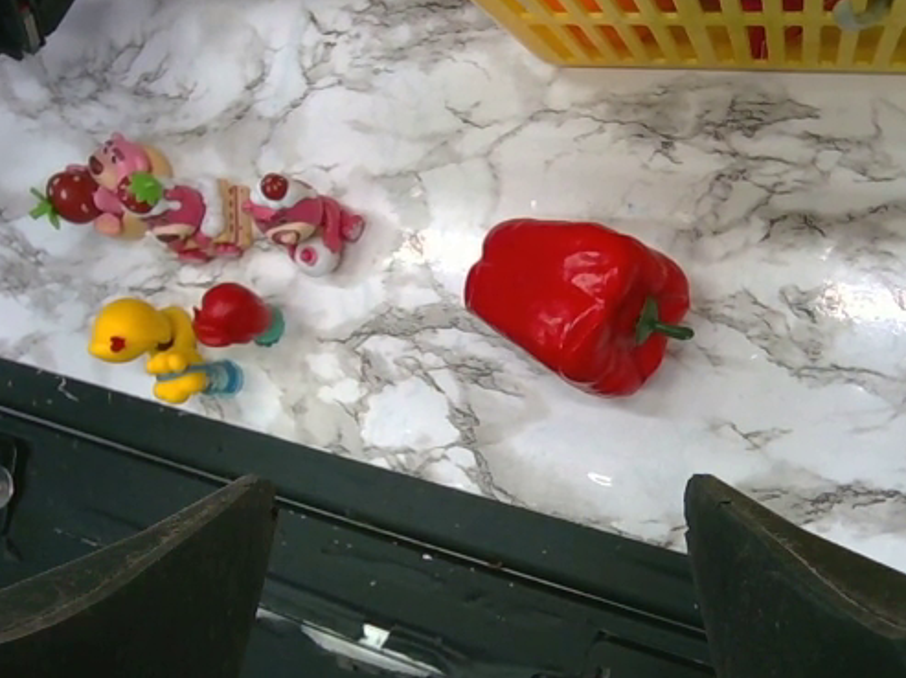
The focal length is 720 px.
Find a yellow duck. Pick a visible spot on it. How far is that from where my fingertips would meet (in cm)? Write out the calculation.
Where the fingertips would meet: at (475, 490), depth: about 14.9 cm
Yellow duck: at (129, 327), depth: about 39.8 cm
Forward = object depth - fingertip depth = 39.8 - 14.9 = 24.9 cm
Right of the fingertips: about -20.2 cm
Down from the fingertips: about -5.7 cm
Distance = sqrt(forward^2 + right^2 + down^2) = sqrt(24.9^2 + (-20.2)^2 + (-5.7)^2) = 32.6 cm
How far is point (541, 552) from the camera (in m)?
0.364
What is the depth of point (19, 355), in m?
0.500
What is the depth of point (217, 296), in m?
0.379
